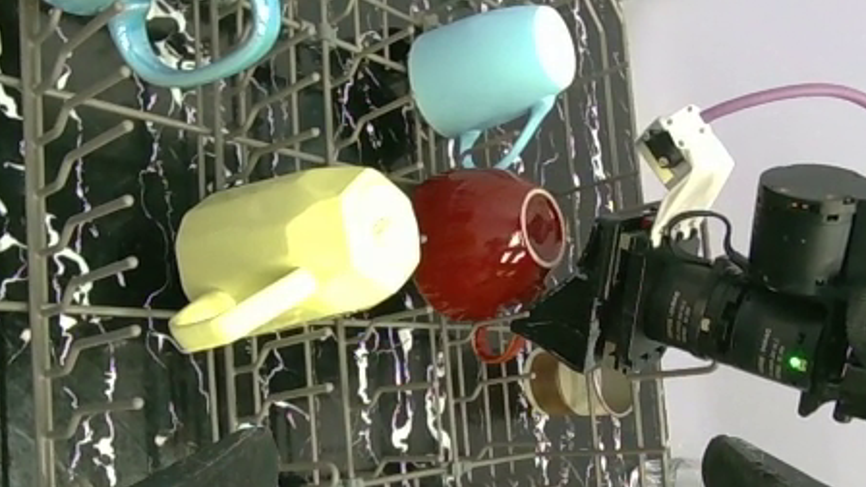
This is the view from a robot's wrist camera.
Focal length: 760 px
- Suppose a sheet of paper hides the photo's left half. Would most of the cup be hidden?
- Yes.
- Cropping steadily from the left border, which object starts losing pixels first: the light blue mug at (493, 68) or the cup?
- The cup.
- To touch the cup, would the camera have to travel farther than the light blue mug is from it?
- No.
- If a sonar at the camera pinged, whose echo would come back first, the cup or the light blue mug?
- The cup.
